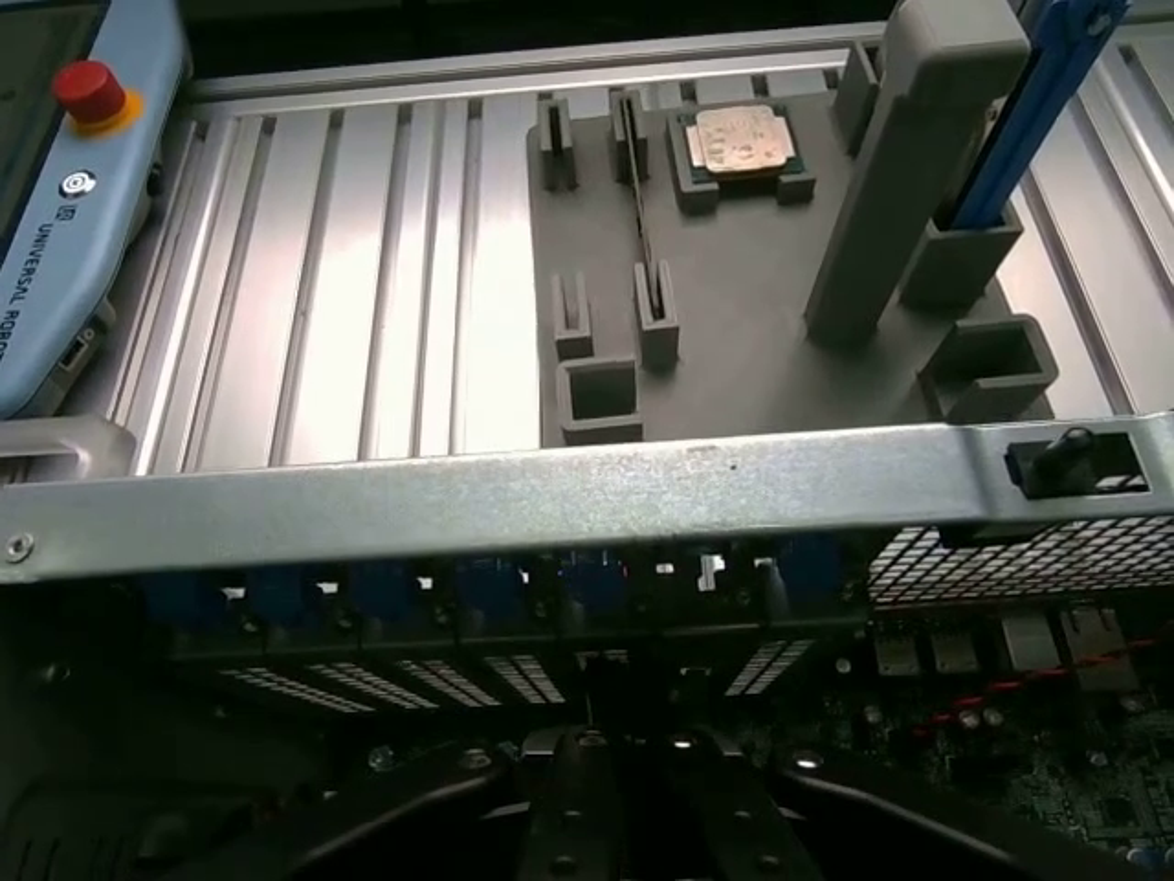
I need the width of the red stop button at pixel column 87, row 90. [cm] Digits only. 3
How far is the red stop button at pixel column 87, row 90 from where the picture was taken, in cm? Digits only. 32
